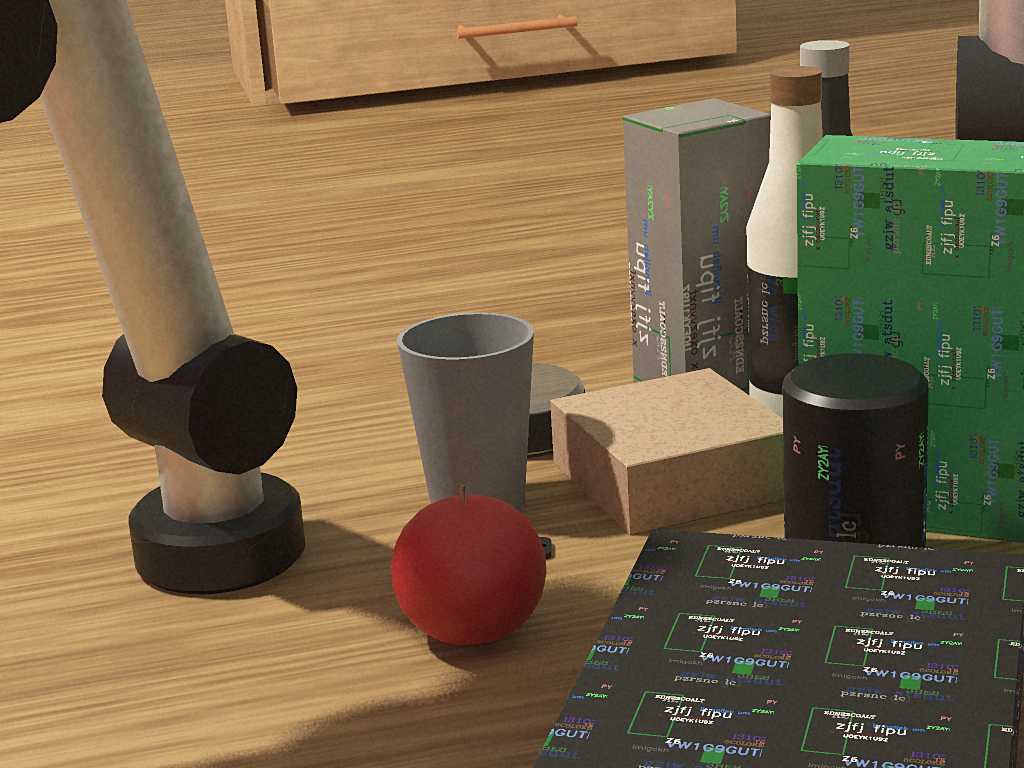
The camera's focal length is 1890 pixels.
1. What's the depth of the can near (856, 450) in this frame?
approx. 94.7 cm
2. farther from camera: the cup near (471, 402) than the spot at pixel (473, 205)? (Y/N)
N
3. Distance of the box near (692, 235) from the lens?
approx. 116.5 cm
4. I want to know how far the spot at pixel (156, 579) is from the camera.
approx. 103.2 cm
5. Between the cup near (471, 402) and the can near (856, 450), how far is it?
approx. 22.3 cm
